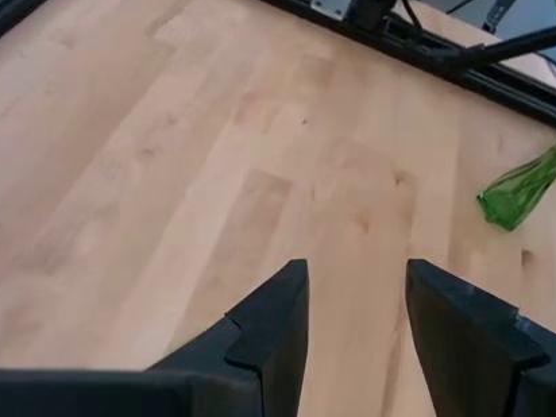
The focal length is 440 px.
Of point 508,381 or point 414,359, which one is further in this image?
point 414,359

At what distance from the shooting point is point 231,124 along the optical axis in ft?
1.64

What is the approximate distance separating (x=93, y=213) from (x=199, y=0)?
34.8cm

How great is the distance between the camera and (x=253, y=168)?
1.558 feet

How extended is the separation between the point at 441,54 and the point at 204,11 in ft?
1.12

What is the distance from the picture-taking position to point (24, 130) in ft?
1.45

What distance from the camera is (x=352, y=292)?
422 millimetres

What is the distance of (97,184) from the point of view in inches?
16.82

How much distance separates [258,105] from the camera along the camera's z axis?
52.5cm

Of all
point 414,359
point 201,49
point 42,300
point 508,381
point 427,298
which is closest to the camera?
point 508,381

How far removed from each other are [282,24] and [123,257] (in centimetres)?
39.9

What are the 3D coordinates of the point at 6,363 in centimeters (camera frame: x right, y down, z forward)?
(-19.7, 11.3, 33.5)

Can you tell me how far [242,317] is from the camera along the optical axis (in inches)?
2.94

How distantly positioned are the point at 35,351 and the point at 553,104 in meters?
0.74

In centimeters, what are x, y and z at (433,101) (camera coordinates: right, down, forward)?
(22.2, -15.1, 60.4)

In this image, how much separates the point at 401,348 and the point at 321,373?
8.3 cm

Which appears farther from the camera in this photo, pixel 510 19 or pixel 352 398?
pixel 510 19

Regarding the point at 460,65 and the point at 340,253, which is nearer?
the point at 340,253

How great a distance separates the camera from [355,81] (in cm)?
58.8

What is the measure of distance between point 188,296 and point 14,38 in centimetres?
34.9

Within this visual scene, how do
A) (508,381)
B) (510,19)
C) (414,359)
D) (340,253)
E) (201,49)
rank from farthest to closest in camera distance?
1. (510,19)
2. (201,49)
3. (340,253)
4. (414,359)
5. (508,381)

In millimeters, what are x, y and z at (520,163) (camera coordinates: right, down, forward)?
(336, -62, 577)

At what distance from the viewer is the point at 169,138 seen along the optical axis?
472 millimetres
